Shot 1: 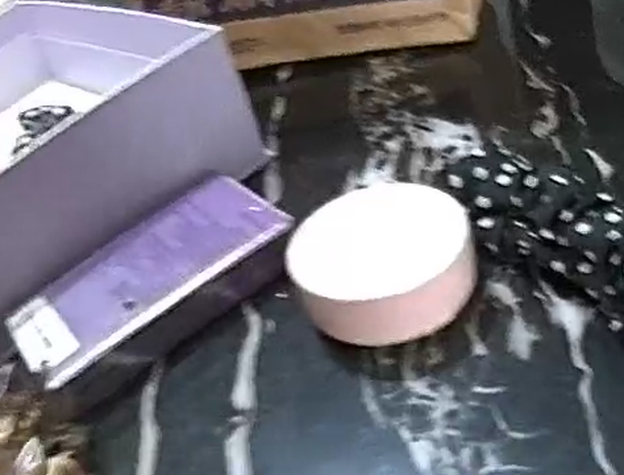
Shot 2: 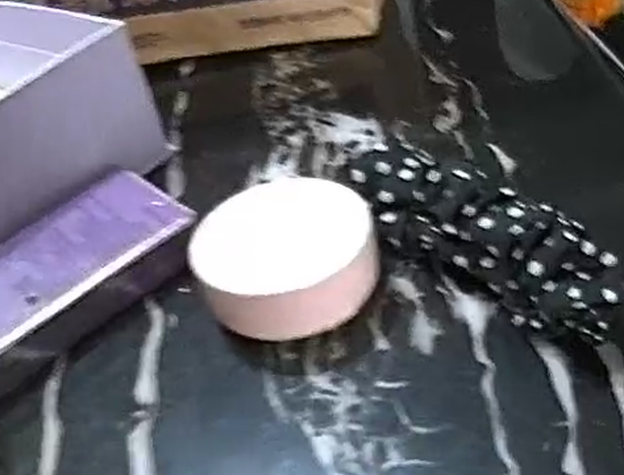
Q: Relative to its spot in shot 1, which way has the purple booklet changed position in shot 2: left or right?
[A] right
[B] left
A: B
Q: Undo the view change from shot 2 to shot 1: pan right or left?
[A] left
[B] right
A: B
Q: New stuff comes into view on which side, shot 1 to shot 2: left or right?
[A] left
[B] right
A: B
